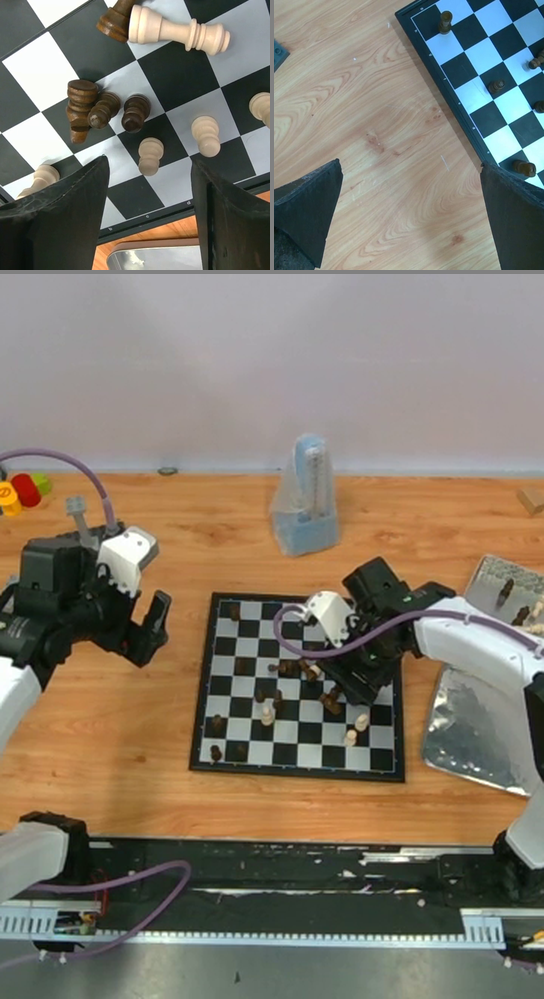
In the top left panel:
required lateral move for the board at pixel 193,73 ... Right.
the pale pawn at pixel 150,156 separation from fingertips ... 1.0 centimetres.
